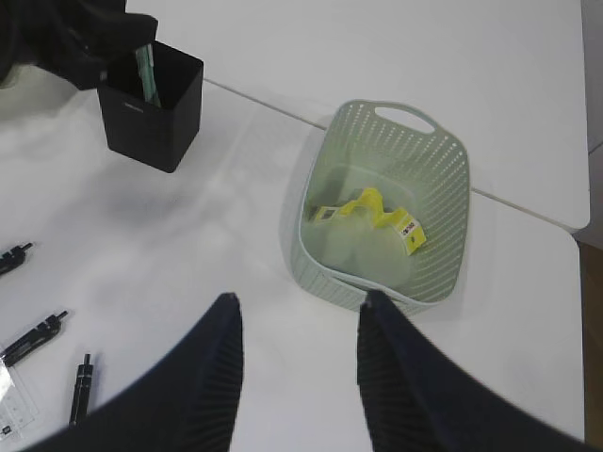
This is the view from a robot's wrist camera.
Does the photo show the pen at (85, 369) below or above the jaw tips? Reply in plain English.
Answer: The pen at (85, 369) appears below the jaw tips in the photo.
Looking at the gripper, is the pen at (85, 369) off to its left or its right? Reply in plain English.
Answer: Compared with the jaws, the pen at (85, 369) is off to the left.
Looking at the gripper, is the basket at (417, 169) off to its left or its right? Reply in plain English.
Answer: Compared with the jaws, the basket at (417, 169) is off to the right.
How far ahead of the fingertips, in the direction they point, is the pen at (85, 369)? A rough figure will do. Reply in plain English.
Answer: Ignoring sideways offset, the pen at (85, 369) is ahead of the fingertips along the gripper's pointing direction by 19 cm.
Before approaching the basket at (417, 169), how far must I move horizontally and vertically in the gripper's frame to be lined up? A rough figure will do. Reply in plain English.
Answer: To line the gripper up with the basket at (417, 169) in its own frame, it should move 14 cm to the right and 11 cm down.
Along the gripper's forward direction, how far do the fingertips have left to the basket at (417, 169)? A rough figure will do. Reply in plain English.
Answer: The gripper's remaining advance to be level with the basket at (417, 169) is 40 cm.
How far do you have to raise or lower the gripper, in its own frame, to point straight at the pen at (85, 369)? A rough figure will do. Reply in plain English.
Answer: For the arm to point straight at the pen at (85, 369), its up/down shift in the gripper frame is 20 cm down.
